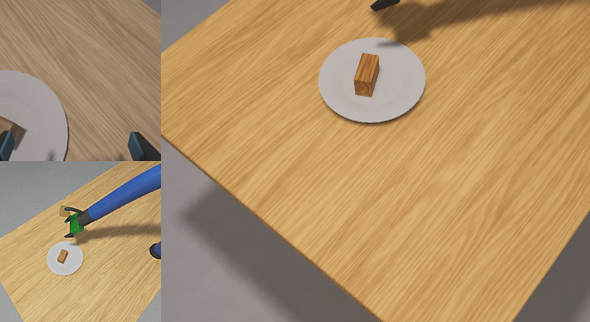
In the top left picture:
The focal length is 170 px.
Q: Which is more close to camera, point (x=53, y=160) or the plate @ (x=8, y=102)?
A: point (x=53, y=160)
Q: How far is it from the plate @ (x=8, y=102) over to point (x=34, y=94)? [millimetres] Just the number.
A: 43
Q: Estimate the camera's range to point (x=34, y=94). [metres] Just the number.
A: 0.249
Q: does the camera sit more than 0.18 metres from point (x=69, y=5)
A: Yes
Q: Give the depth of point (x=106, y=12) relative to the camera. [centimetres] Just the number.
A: 34.7
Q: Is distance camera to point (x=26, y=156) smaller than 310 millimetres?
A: Yes
